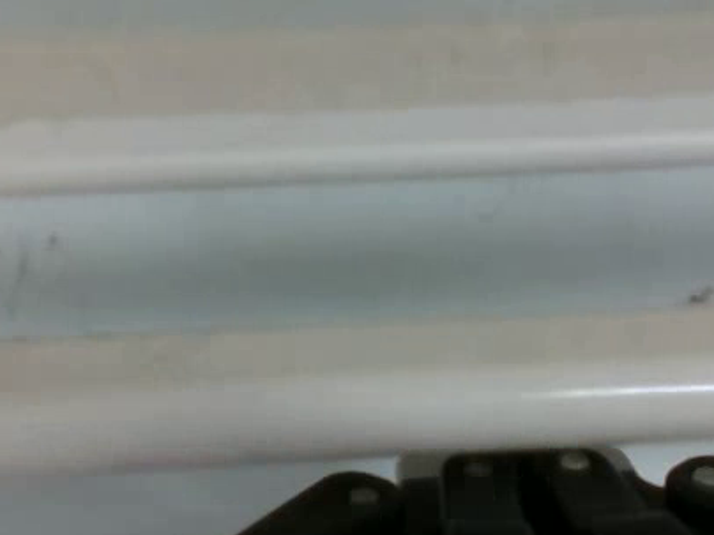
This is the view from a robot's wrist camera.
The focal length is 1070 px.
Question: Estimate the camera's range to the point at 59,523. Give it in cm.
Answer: 23.8

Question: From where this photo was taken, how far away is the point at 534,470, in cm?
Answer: 14.8

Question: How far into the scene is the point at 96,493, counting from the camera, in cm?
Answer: 24.1

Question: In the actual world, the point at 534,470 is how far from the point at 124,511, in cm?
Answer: 12.3

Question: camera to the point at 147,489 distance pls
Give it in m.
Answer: 0.242

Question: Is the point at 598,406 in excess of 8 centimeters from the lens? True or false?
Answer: true

